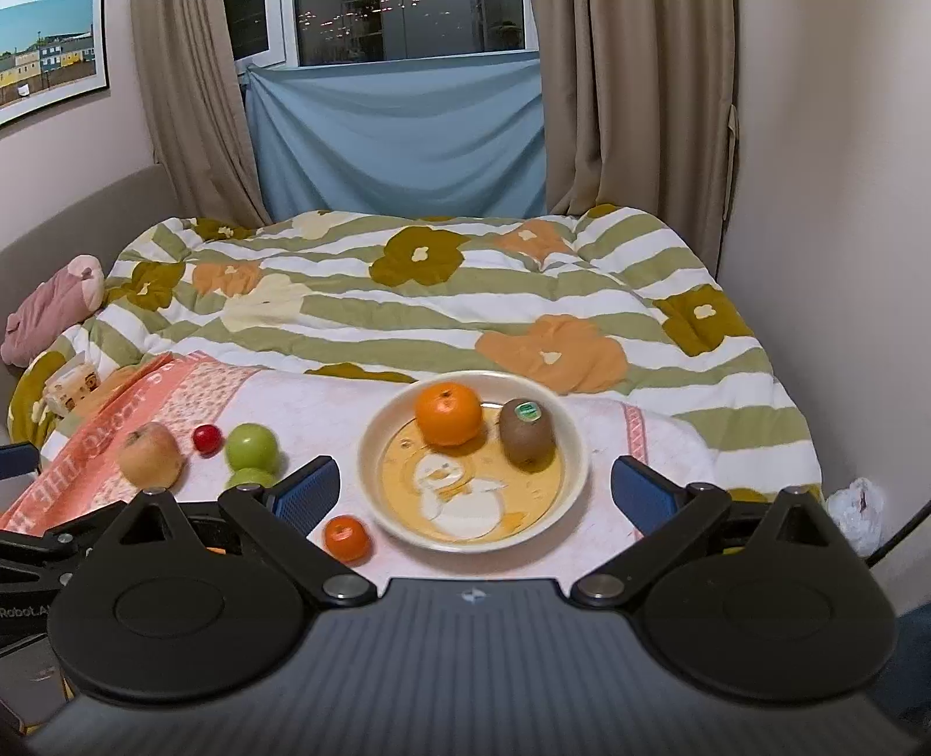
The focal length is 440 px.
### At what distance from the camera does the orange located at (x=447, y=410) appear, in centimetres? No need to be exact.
I'd say 38 cm.

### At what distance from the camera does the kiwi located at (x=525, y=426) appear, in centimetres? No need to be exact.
I'd say 37 cm.

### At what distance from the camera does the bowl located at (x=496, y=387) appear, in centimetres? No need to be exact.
I'd say 43 cm.

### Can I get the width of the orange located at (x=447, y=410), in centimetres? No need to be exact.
Something like 6 cm.

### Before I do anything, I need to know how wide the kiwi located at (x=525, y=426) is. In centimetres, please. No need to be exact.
I'd put it at 5 cm.

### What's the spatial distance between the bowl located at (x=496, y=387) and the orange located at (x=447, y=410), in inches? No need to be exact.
Looks like 3 in.

